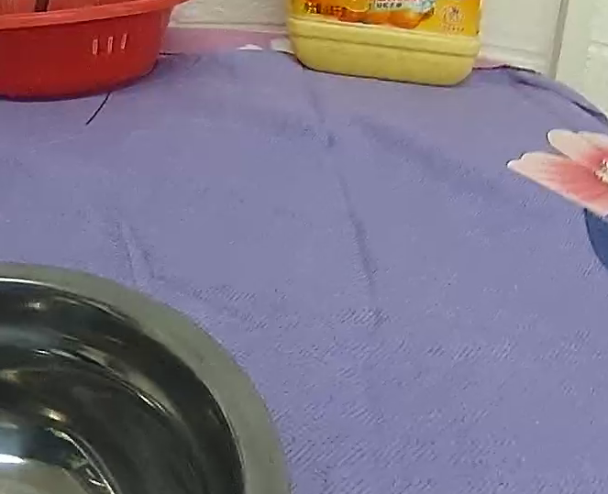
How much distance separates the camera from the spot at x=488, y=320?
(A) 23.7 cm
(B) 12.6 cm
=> (A)
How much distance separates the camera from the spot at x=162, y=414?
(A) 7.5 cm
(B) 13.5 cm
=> (B)
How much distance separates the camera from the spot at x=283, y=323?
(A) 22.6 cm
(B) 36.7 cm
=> (A)
